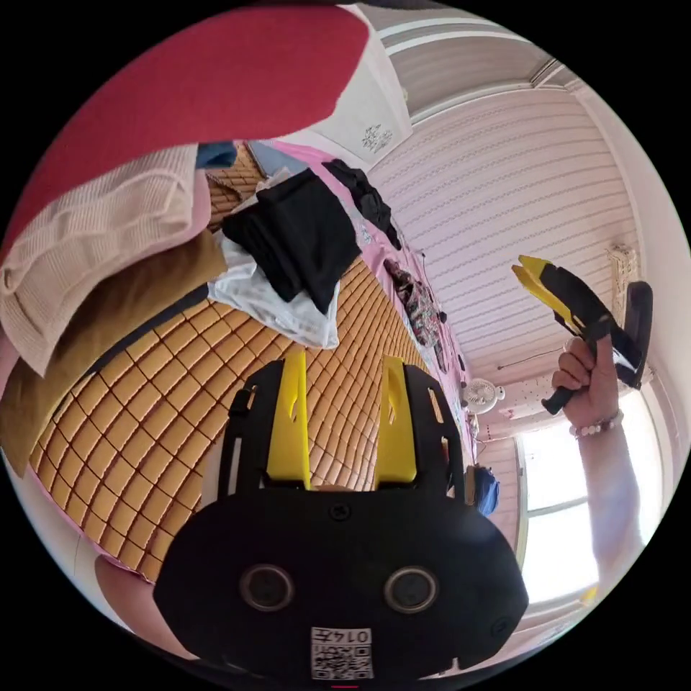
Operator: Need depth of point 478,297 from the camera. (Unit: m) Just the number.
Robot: 1.479
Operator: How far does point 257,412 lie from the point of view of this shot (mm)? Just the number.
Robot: 78
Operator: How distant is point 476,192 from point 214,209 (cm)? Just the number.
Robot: 161.8
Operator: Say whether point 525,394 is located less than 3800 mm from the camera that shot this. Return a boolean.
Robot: True
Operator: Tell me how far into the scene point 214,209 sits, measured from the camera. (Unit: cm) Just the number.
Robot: 23.1
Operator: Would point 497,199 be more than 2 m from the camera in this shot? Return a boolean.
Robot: False
